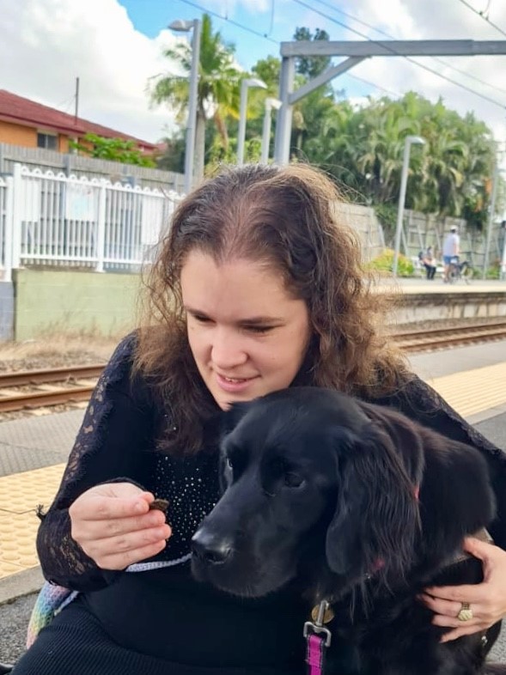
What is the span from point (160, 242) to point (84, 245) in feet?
35.3

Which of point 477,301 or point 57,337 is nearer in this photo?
point 57,337

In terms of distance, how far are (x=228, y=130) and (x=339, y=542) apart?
155 ft

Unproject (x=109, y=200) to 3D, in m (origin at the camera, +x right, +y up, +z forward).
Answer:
(-2.37, 2.26, 12.80)

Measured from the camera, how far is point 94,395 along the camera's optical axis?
6.11ft

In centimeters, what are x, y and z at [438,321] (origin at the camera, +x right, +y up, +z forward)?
(409, 35, 1708)

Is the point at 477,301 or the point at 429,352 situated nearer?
the point at 429,352

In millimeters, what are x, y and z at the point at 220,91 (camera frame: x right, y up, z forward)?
(-1495, 11269, 35500)

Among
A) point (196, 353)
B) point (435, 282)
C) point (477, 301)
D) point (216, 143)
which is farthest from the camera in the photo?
point (216, 143)

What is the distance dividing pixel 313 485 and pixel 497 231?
162 feet

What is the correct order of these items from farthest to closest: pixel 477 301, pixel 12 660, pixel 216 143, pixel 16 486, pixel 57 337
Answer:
pixel 216 143 > pixel 477 301 > pixel 57 337 > pixel 16 486 > pixel 12 660

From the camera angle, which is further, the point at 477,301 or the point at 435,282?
the point at 435,282

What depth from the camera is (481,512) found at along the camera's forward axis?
67.6 inches

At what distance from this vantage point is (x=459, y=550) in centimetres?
167

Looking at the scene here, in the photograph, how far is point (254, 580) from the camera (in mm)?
1425

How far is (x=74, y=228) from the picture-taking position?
12297 mm

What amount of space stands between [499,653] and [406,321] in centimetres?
1308

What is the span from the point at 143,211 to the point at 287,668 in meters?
12.3

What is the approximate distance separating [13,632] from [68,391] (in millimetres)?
4618

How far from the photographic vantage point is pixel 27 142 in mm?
35438

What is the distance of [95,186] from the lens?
1247 cm

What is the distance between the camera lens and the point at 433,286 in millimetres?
22688

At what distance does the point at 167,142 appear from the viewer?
4556 centimetres
